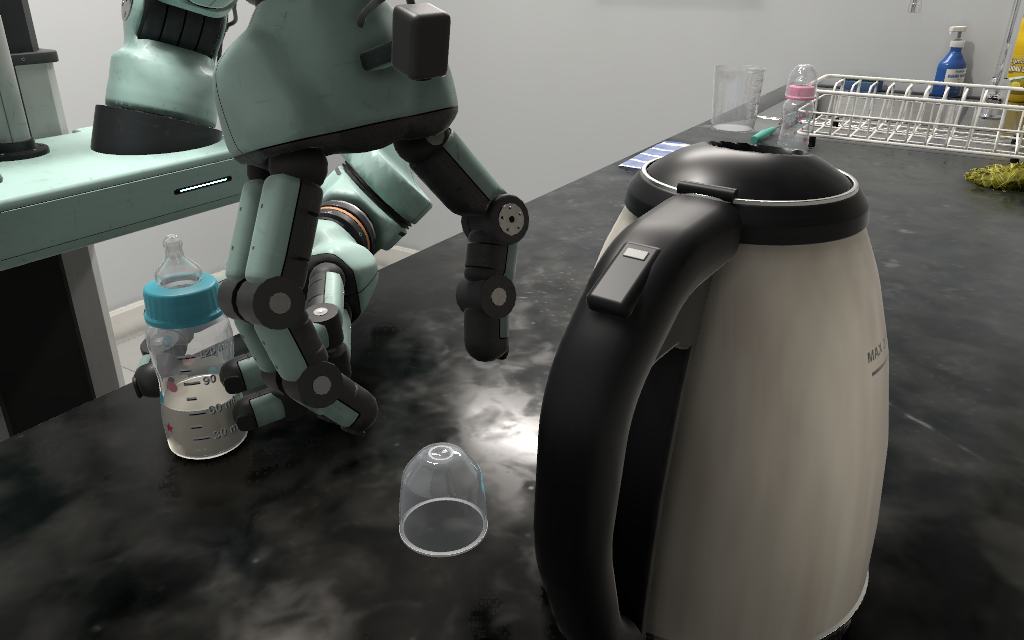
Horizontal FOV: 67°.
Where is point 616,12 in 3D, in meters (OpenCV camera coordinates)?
(0.320, -0.942, 2.373)

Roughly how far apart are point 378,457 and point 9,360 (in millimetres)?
979

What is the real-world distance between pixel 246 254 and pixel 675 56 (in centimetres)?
220.4

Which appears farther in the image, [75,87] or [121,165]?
[75,87]

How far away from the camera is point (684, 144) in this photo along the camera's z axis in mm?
1355

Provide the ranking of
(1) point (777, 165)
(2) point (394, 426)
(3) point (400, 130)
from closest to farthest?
(1) point (777, 165)
(3) point (400, 130)
(2) point (394, 426)

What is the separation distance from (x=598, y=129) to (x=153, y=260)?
1.574 metres

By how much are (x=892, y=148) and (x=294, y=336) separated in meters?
1.328

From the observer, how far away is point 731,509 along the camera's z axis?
0.979 feet

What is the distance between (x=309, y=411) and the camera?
1.784 feet

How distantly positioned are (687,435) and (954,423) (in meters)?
0.341

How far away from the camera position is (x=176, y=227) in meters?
2.703

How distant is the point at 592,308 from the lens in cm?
24.8

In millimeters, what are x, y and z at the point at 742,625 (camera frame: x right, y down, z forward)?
(94, 125, 317)

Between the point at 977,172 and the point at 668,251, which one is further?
the point at 977,172

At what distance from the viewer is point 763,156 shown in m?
0.299

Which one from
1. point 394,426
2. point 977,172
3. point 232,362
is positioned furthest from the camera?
point 977,172

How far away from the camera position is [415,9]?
29.8 centimetres

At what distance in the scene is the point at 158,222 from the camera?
40.34 inches

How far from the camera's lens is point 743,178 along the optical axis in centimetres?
28.9

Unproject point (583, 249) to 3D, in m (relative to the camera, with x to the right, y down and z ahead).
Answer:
(0.080, -0.079, 0.863)

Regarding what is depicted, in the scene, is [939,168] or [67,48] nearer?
[939,168]

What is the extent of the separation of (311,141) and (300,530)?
0.720ft
